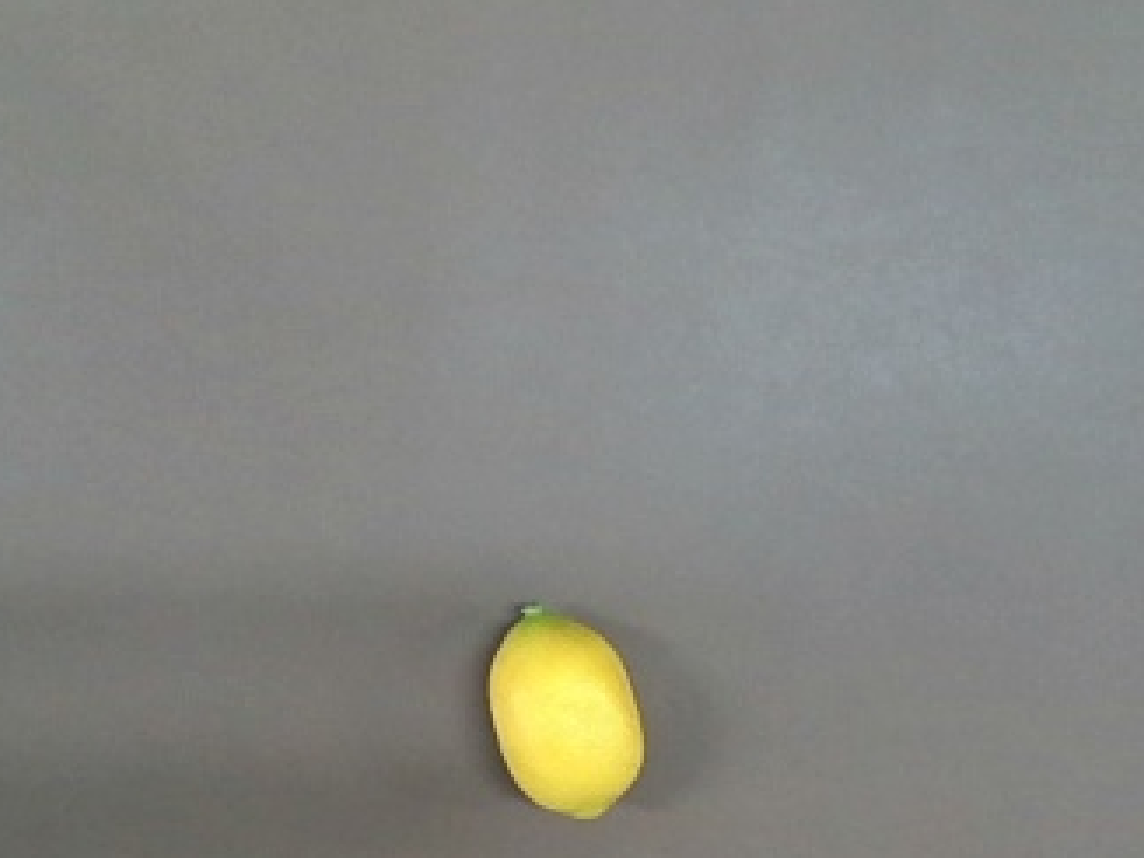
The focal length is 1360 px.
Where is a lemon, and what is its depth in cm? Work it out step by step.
Position in the image: (565, 709)
Edges: (541, 607), (588, 816)
Size in the image = sqrt((588 - 541)^2 + (816 - 607)^2) = 214 px
Real size: about 9.0 cm
Depth = focal length * real size / size in the image = 1360 * 9.0 / 214 = 57.2 cm
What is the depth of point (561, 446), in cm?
59.7
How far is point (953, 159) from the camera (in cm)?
57.6
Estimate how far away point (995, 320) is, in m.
0.584
